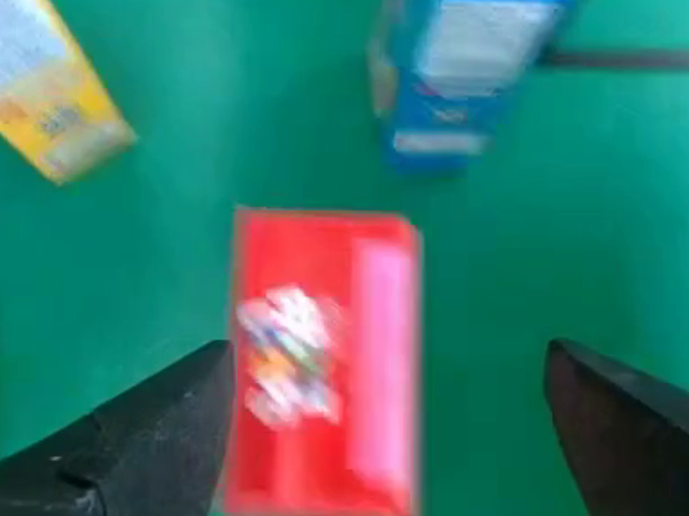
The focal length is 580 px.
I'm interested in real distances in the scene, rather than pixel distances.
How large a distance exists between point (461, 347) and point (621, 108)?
0.504 ft

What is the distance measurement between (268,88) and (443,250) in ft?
0.388

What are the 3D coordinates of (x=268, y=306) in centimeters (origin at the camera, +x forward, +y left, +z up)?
(13.5, 1.7, -1.1)

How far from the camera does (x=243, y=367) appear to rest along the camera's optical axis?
0.131 meters

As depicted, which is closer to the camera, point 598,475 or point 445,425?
point 598,475

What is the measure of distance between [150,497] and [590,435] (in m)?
0.065

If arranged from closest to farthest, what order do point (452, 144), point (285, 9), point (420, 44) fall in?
1. point (420, 44)
2. point (452, 144)
3. point (285, 9)

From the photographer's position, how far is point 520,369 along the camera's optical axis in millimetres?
259

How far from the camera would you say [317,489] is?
123 millimetres

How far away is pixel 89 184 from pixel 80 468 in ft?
0.781

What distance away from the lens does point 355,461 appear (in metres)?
0.125

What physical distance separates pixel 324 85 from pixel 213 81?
0.055 m

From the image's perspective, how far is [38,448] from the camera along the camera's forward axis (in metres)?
0.065

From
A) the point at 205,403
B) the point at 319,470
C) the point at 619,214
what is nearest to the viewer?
the point at 205,403

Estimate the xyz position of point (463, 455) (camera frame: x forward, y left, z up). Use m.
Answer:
(0.247, -0.051, -0.085)

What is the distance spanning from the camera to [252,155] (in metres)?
0.282

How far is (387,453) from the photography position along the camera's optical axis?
126 millimetres

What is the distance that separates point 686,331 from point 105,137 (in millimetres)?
284

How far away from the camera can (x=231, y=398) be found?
0.101 m

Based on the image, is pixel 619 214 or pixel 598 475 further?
pixel 619 214

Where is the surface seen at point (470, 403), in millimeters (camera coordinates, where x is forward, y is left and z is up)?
(254, -55, -64)

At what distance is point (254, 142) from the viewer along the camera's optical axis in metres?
0.284
